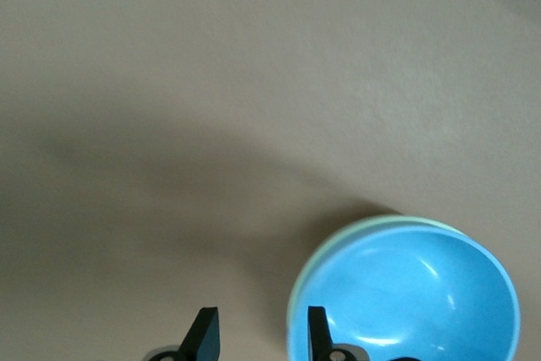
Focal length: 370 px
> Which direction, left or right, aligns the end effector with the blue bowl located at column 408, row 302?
Right
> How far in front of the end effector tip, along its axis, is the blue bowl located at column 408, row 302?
Approx. 95mm
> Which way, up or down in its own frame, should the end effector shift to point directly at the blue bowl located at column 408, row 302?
Down
